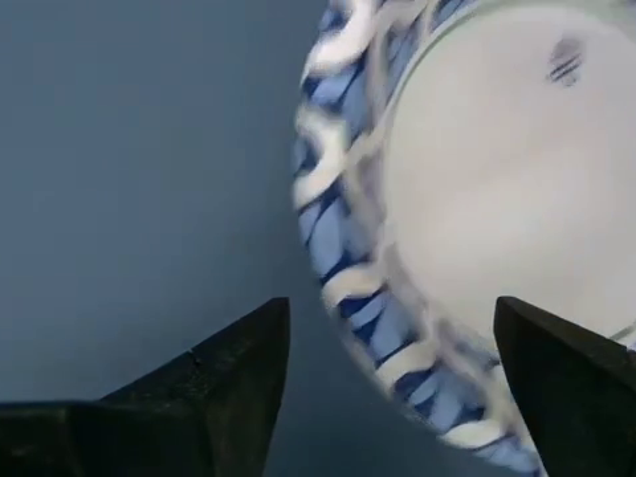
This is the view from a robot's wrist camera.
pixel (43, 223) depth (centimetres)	14.2
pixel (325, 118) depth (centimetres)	10.6
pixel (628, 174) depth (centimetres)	15.8
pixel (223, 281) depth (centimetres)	15.0
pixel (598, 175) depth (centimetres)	15.8
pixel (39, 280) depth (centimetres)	14.4
